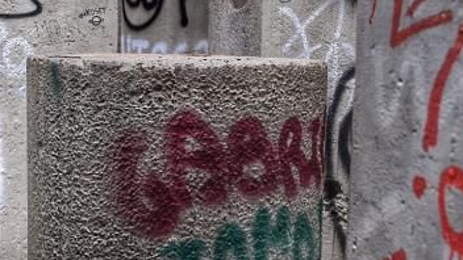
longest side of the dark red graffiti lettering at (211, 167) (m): 0.40
